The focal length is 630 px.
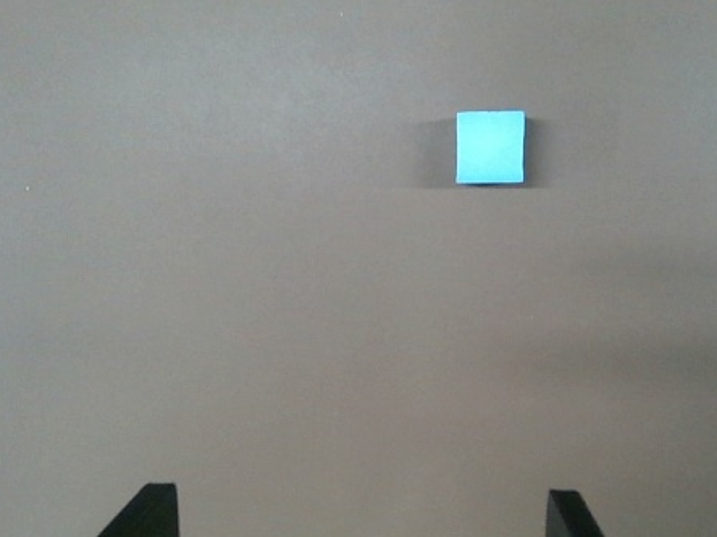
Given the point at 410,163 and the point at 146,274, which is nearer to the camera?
the point at 410,163

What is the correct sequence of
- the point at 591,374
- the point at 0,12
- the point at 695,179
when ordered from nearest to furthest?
the point at 695,179, the point at 591,374, the point at 0,12

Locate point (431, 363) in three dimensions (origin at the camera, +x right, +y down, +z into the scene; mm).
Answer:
(77, 99, 646)

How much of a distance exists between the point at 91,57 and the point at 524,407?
0.57 m

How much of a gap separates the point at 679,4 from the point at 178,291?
0.56 metres

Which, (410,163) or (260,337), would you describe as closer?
(410,163)

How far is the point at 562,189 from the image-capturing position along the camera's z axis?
1.942ft

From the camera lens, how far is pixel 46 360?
733 mm

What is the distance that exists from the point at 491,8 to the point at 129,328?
1.642ft

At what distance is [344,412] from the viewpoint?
0.67 meters

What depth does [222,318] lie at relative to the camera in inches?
26.87

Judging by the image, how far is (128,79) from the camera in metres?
0.66

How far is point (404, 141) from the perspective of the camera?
24.17 inches

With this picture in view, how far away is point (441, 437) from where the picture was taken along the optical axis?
2.158 ft

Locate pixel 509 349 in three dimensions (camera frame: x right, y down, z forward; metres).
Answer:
(0.154, 0.082, 0.627)

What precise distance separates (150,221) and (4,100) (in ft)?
0.65

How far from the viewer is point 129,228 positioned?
68.5 centimetres

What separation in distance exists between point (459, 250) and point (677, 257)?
209mm

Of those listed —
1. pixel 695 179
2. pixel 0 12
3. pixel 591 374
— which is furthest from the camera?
pixel 0 12

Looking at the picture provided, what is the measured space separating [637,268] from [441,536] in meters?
0.36

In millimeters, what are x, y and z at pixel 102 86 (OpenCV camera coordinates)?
(-261, -186, 663)

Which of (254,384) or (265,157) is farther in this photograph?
(254,384)

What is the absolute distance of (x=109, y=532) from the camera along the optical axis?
0.414 ft
